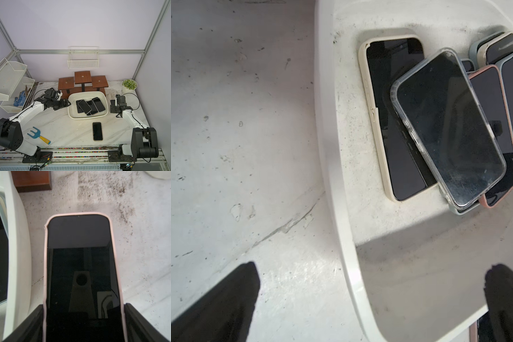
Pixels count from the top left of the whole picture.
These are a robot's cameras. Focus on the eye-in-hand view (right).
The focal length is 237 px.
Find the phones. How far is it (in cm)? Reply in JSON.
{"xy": [445, 125], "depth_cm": 24.3}
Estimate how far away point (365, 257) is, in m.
0.233
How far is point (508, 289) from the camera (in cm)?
8.6
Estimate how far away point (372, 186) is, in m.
0.232
